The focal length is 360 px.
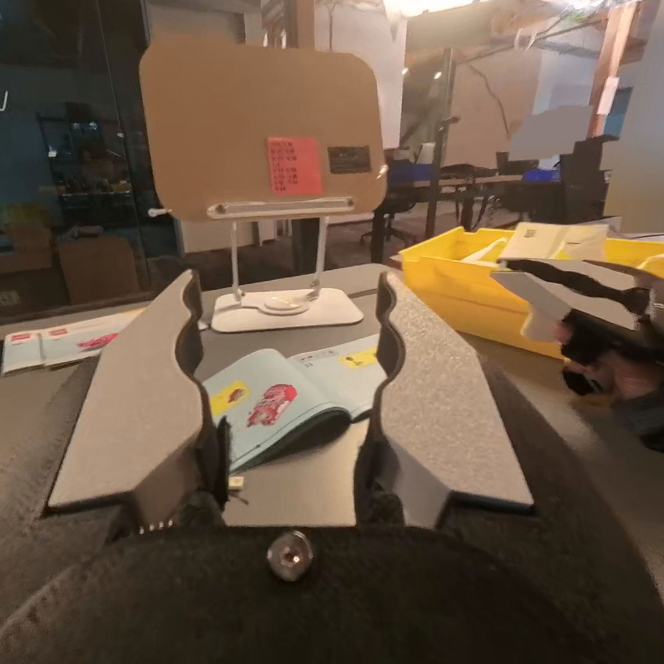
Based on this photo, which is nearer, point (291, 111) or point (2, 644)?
point (2, 644)

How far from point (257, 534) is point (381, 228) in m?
2.829

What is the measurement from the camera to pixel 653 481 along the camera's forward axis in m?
0.293

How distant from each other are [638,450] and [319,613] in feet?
1.205

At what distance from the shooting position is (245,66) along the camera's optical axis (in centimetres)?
45.8

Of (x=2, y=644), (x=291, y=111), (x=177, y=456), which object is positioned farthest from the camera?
(x=291, y=111)

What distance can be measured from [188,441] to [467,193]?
3052 mm

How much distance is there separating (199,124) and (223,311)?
0.871 ft

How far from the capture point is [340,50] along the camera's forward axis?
4698mm

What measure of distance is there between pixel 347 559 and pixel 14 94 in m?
5.086

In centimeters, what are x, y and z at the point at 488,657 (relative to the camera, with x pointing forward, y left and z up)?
(4.6, -1.7, -3.7)

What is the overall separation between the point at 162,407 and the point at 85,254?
9.645ft

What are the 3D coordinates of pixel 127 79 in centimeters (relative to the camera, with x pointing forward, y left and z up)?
(324.0, 205.0, 252.2)

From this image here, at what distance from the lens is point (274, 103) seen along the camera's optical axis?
0.480 metres

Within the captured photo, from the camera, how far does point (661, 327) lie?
284 millimetres

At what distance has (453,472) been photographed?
6.9 centimetres

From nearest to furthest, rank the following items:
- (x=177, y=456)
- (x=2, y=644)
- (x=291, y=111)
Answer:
(x=2, y=644), (x=177, y=456), (x=291, y=111)

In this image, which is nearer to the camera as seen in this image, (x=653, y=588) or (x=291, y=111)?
(x=653, y=588)

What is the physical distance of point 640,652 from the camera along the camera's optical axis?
5.2 cm

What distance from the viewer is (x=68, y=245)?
7.609ft

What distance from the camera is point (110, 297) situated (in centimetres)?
255.4

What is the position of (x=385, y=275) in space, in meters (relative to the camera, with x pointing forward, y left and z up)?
(0.138, -0.019, 0.022)
